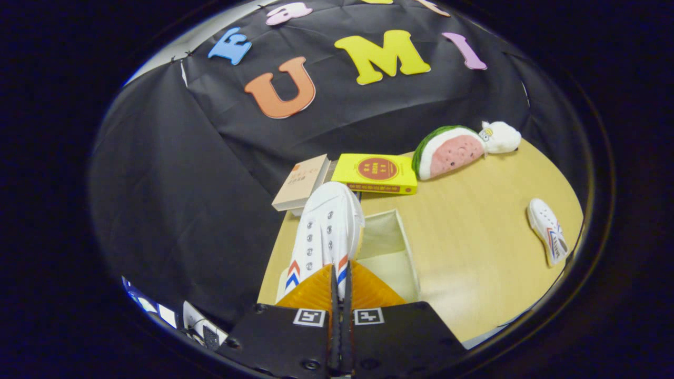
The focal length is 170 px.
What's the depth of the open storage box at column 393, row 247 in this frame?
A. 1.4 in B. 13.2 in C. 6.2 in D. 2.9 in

B

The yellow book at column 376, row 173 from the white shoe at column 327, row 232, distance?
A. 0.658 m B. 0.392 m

B

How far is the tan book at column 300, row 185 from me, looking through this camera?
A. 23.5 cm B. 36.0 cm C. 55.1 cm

C

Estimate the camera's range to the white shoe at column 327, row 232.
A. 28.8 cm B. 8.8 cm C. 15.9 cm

C

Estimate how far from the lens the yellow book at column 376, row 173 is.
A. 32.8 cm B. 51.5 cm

B

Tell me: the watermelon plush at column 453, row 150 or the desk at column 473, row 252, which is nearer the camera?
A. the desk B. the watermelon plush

A

